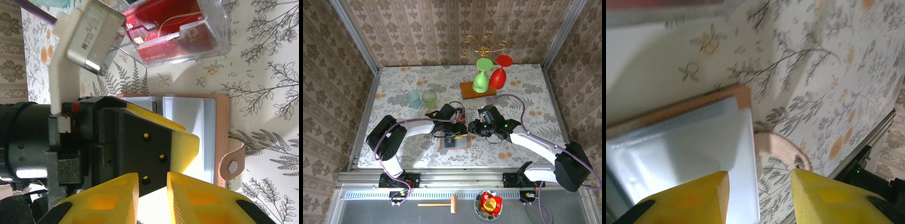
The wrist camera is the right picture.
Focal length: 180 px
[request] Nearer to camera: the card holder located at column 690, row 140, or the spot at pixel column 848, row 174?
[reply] The card holder located at column 690, row 140.
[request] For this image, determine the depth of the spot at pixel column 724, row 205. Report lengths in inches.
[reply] About 3.2 in.
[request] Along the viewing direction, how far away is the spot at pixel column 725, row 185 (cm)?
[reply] About 8.4 cm.
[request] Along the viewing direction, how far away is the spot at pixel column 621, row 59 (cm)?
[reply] About 6.8 cm.
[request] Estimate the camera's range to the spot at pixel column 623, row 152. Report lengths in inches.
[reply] About 2.8 in.
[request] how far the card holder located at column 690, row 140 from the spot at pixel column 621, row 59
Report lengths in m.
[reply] About 0.043 m.
